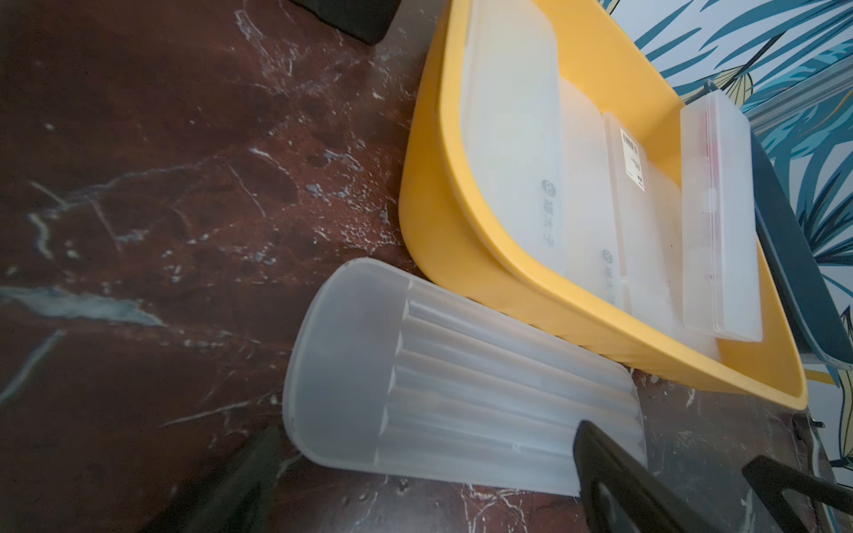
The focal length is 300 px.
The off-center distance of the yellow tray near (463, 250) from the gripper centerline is 0.014 m right.
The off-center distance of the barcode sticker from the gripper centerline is 0.197 m right.
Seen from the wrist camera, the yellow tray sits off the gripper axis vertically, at 0.042 m up.
